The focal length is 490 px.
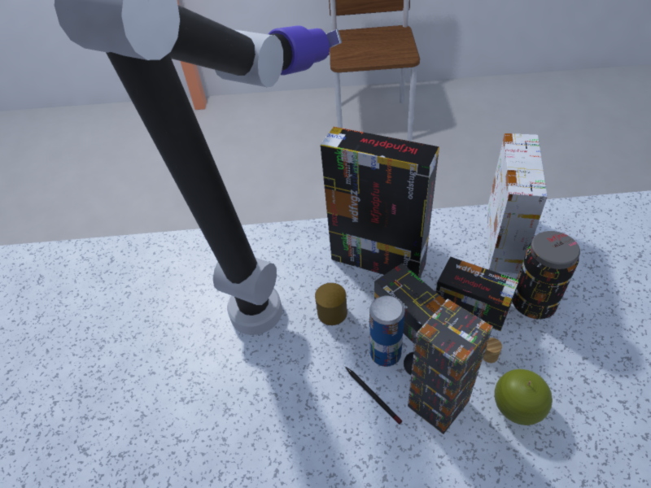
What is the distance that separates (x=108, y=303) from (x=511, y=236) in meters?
0.77

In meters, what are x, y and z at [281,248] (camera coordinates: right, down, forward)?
(-0.092, 0.009, 1.023)

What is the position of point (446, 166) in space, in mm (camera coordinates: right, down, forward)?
(623, -401, 2539)

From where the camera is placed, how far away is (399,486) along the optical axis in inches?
27.38

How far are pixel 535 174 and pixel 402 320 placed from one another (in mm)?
343

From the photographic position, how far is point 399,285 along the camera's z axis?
0.84 metres

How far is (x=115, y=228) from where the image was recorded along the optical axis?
2401mm

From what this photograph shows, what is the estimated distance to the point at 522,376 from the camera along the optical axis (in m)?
0.72

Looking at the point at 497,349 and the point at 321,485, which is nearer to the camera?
the point at 321,485

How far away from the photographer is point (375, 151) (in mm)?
761

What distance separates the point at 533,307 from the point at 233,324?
52.1 cm

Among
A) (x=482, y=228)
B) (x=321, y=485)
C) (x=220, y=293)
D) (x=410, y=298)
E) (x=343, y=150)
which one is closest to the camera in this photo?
(x=321, y=485)

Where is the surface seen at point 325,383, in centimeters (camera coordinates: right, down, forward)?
(-0.1, 23.0, 81.1)

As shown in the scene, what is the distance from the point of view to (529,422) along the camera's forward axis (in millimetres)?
704

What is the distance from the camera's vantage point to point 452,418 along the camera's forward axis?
2.380 ft

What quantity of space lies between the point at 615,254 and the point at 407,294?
44.2cm

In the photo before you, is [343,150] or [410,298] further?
[410,298]

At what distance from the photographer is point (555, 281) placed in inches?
30.69

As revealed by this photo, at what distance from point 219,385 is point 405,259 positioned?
1.287 ft

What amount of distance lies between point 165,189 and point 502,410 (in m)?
2.22

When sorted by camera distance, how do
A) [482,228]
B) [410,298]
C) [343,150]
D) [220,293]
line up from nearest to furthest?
[343,150] < [410,298] < [220,293] < [482,228]

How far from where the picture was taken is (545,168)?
2469mm

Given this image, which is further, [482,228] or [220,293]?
[482,228]
